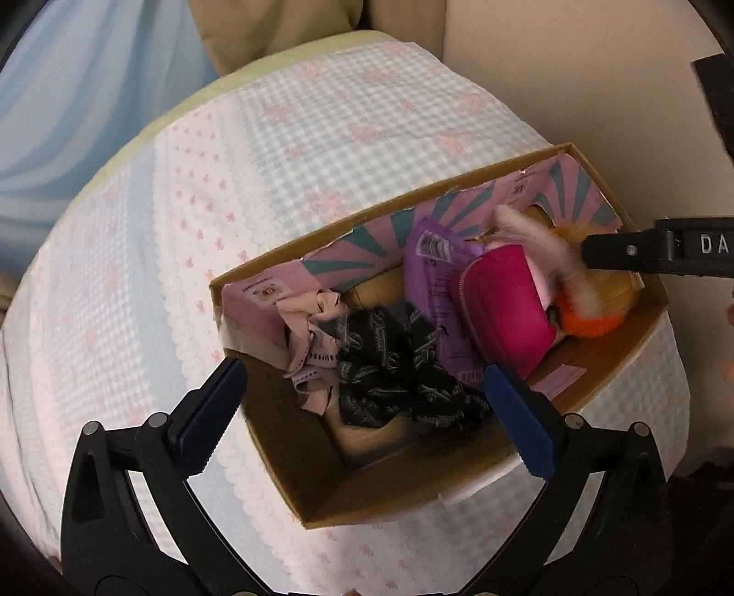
1. quick q: the open cardboard box seen at <285, 463> farther from cam than the surface at <507, 354>? Write 1 for yes and 0 for no. Write "skip" for anything that's not in the picture.
0
2. At which pixel can you see the black patterned cloth, and how far away, in cm? Write "skip" for anything that's not in the picture.
<390, 367>, 16.7 centimeters
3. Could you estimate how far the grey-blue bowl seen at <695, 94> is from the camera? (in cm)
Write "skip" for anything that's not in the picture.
skip
